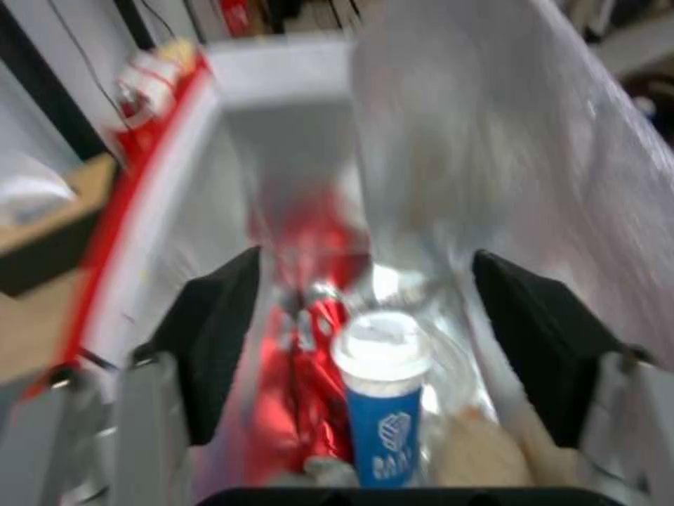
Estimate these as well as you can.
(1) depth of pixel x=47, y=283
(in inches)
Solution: The depth is 23.3 inches.
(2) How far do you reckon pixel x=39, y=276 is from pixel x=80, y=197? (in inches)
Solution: Roughly 4.9 inches.
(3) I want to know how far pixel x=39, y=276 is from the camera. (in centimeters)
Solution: Roughly 57.5 centimeters from the viewpoint.
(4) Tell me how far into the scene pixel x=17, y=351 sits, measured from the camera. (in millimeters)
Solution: That's 560 millimeters.
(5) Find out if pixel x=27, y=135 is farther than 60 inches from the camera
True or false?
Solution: False
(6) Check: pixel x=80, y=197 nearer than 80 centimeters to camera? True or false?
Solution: True
